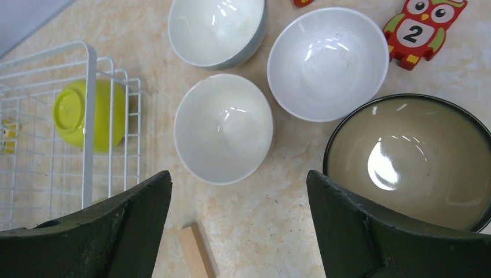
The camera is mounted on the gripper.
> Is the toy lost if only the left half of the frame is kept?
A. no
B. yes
B
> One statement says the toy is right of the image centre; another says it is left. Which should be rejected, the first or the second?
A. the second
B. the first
A
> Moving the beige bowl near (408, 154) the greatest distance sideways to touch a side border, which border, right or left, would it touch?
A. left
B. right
A
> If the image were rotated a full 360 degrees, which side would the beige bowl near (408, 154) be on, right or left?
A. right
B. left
A
